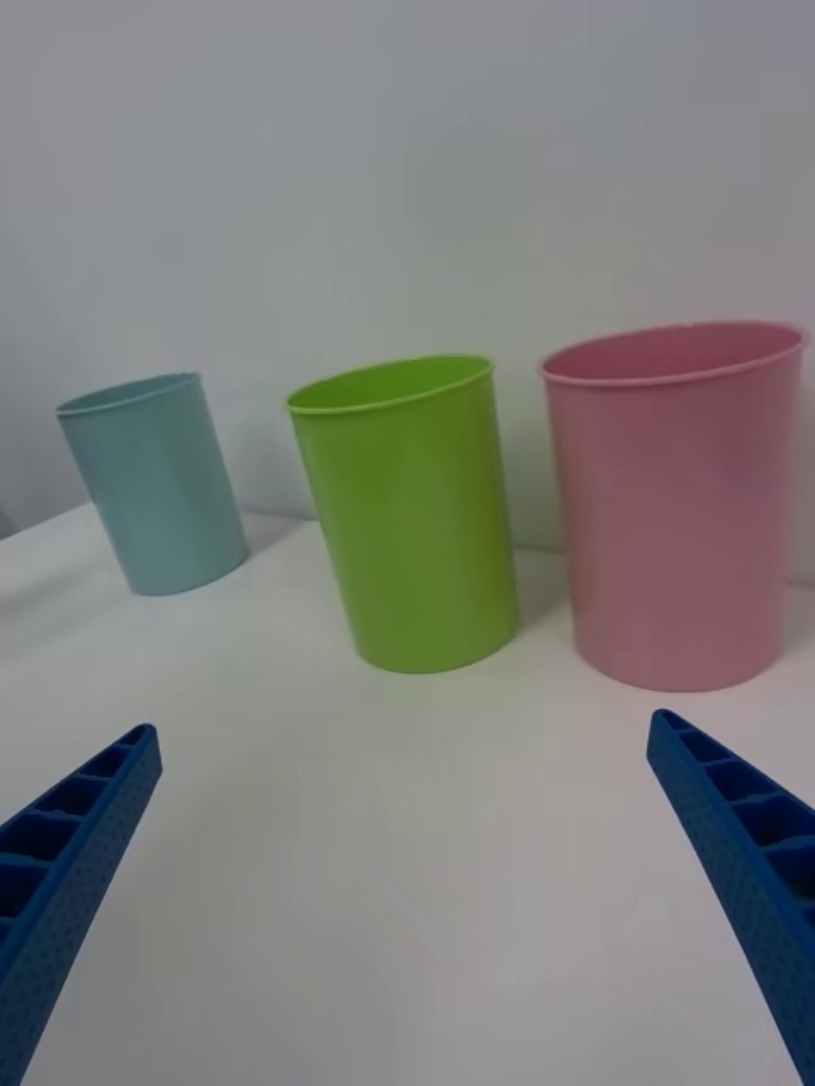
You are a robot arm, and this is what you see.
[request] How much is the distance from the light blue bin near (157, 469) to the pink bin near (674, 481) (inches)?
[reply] 19.3 in.
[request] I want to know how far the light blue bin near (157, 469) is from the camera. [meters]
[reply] 0.657 m.
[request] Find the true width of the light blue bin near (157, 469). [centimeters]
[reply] 13.7 cm.
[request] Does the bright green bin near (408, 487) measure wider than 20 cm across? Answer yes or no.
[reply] No.
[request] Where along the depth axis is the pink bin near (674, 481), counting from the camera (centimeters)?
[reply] 36.6 cm.
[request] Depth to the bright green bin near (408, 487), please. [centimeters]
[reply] 44.0 cm.
